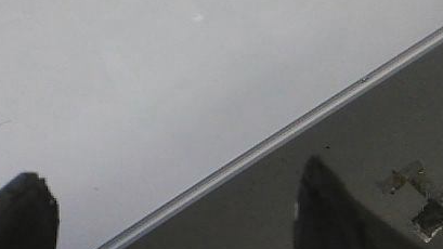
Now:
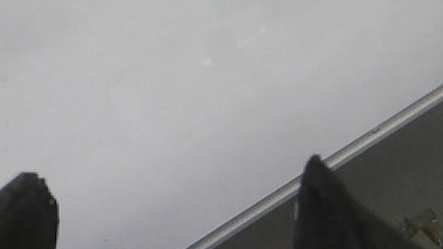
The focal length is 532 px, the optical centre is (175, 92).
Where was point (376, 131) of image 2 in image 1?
[365, 79]
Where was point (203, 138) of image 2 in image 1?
[191, 86]
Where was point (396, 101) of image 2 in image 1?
[387, 49]
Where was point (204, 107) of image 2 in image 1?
[192, 55]
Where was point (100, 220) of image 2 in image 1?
[88, 169]
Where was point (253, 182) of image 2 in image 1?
[242, 131]
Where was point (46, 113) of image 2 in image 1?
[30, 60]
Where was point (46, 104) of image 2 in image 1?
[29, 51]
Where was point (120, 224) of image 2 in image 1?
[109, 174]
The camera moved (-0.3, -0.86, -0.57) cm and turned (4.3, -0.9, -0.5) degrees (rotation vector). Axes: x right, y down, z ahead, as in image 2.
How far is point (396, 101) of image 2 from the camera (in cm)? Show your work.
Same point in image 1: (387, 49)
Lens distortion: small
Corrected for the turn = (387, 49) rotated by (-4.3, 0.9, 0.5) degrees = (396, 91)
Parallax in y = 91 - 101 = -10 px
Pixels from centre = 91 - 92 = -1 px
Depth = (focal length * move down - pixels from centre * move ahead) / parallax = (532 * (-0.86) - (-1) * (-0.57)) / (-10) = (-457.52 - 0.57) / (-10) = -458.09 / (-10) = 45.8 cm
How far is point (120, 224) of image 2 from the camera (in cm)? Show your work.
Same point in image 1: (109, 174)
Lens distortion: small
Corrected for the turn = (109, 174) rotated by (-4.3, 0.9, 0.5) degrees = (116, 215)
Parallax in y = 215 - 224 = -9 px, too small to triangulate
Depth by eye ~ 41.4 cm
